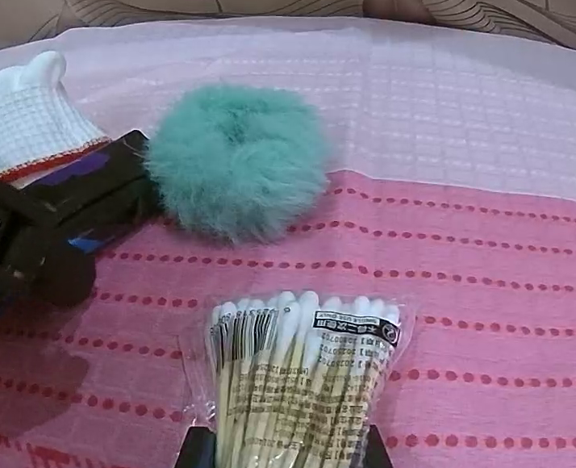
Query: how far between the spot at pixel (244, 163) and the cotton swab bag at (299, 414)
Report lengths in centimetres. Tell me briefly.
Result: That's roughly 9.0 cm.
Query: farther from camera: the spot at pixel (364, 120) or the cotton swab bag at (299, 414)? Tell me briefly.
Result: It's the spot at pixel (364, 120).
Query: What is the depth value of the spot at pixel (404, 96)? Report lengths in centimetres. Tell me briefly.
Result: Close to 26.0 cm.
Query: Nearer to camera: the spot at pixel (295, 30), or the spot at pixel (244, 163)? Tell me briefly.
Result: The spot at pixel (244, 163) is nearer.
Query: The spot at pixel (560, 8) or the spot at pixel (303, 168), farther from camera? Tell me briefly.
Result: The spot at pixel (560, 8), I'd say.
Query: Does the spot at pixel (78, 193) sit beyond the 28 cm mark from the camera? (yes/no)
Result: No.
